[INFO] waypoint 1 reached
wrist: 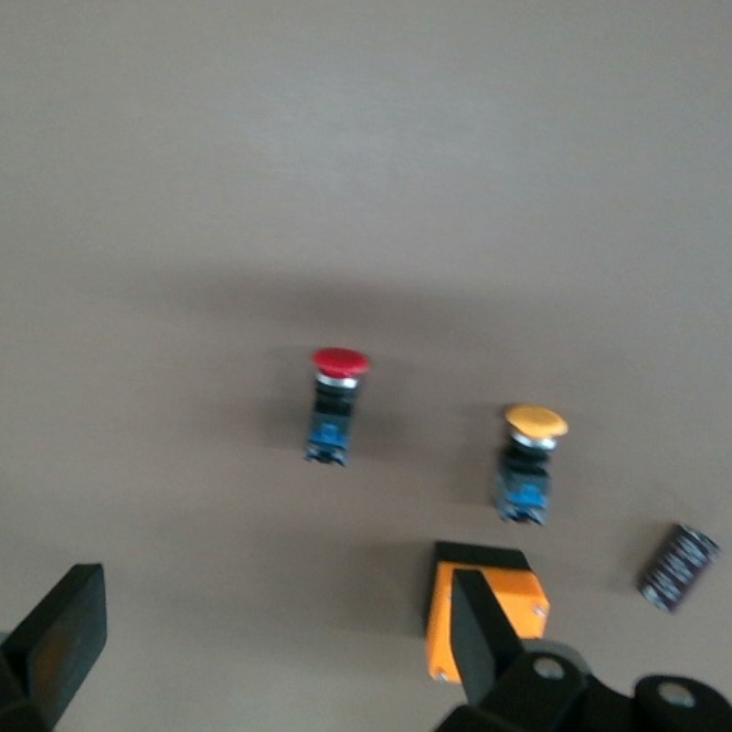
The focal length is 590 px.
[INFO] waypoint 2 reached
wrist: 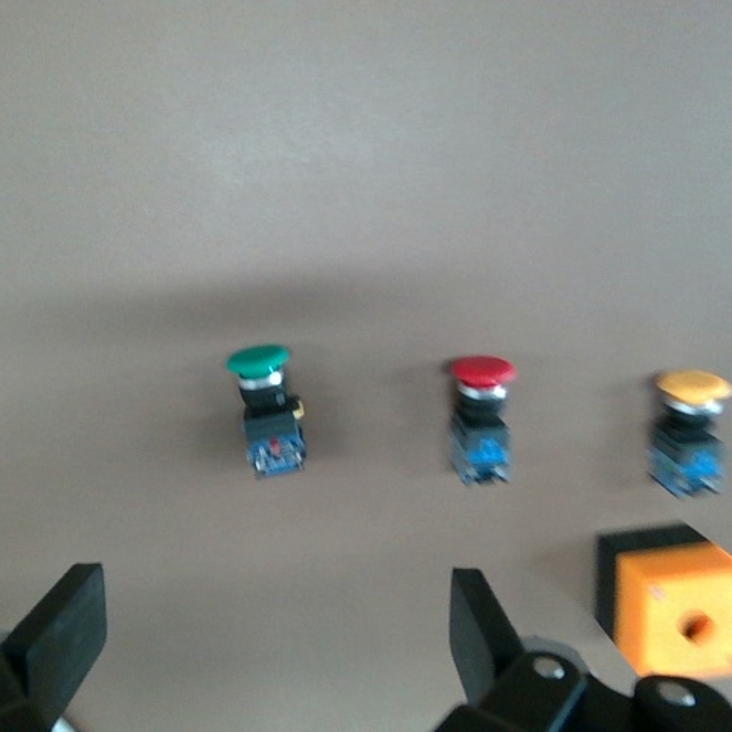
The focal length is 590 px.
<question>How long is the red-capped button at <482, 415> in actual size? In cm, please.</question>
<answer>8.3</answer>
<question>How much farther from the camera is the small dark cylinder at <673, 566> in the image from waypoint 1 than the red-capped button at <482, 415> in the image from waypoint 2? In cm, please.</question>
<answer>6.6</answer>
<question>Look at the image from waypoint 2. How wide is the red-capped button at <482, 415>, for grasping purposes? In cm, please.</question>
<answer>3.4</answer>
